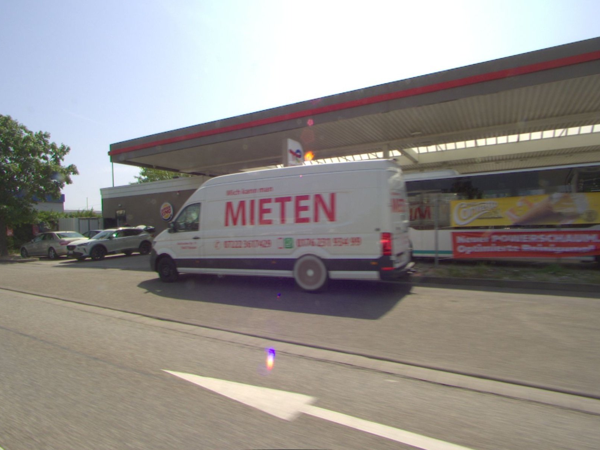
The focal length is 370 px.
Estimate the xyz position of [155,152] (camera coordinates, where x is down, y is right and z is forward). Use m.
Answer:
(-3.35, -6.90, 17.37)

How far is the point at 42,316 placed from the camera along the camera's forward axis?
701 centimetres

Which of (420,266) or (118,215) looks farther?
(118,215)

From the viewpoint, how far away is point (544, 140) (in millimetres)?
20412

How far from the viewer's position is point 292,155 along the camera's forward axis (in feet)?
37.6

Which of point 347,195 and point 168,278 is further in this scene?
point 168,278

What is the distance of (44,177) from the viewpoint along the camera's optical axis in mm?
23115

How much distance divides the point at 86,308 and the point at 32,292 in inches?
131

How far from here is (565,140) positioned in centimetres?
1986

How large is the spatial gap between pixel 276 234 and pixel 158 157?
41.5 ft

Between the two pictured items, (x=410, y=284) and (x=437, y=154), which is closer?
(x=410, y=284)

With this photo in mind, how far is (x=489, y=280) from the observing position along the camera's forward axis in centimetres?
851

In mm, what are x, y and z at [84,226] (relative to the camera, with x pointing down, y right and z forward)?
(103, -15825, 26474)

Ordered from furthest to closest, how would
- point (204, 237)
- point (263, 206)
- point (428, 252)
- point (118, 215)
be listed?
1. point (118, 215)
2. point (428, 252)
3. point (204, 237)
4. point (263, 206)

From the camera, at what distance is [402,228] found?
25.9ft

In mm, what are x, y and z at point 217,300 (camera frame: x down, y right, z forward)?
(1583, -1802, 7908)

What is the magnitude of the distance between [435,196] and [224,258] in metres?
7.92

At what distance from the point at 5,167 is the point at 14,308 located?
14.1 meters

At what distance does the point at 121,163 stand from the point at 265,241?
14.1 meters

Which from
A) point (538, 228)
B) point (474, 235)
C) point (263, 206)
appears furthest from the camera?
point (538, 228)

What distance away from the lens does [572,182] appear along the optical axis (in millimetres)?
10439

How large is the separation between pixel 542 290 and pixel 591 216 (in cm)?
270

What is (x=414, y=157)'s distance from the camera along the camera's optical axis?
2218 centimetres
